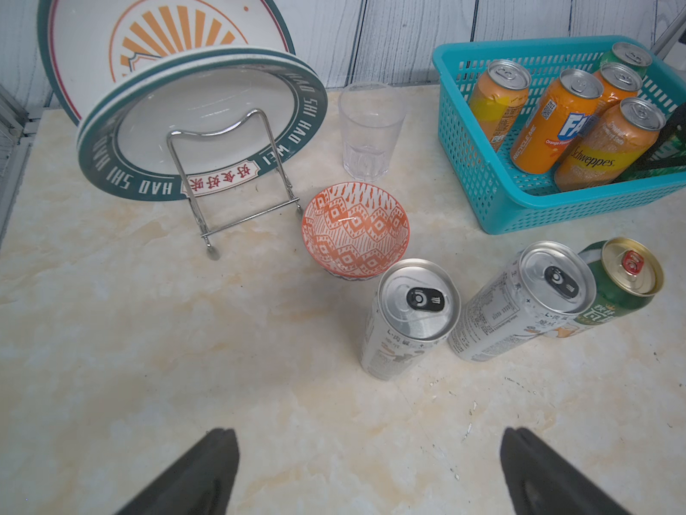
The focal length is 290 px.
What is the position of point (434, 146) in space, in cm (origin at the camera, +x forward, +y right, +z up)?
(45.0, 14.6, 16.1)

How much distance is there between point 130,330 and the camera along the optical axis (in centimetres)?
30.3

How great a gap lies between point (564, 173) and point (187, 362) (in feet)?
1.712

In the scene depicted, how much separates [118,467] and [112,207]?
10.56 inches

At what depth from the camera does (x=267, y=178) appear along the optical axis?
1.319 feet

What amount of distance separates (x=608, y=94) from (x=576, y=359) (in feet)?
1.002

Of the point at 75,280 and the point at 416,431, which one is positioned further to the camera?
the point at 75,280

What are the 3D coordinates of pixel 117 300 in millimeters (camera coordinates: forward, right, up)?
(317, -236, -43)

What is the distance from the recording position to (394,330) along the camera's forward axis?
172 millimetres

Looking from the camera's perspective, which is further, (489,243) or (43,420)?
(489,243)

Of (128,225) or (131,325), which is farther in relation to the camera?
(128,225)

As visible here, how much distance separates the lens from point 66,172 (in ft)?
1.282

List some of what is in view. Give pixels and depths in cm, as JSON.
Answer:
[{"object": "bowl", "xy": [356, 228], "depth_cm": 35.6}, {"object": "rack", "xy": [213, 254], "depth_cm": 34.3}, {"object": "green-and-cream can", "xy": [616, 289], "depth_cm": 22.2}, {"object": "white can", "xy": [412, 312], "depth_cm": 17.5}, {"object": "cup", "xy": [370, 130], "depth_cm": 33.1}]

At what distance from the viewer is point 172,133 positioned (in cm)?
24.4

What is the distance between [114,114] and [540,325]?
0.978 ft

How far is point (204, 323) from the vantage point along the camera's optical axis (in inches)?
12.14

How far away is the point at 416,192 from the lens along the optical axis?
1.331 ft

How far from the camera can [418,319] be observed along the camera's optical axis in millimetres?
173
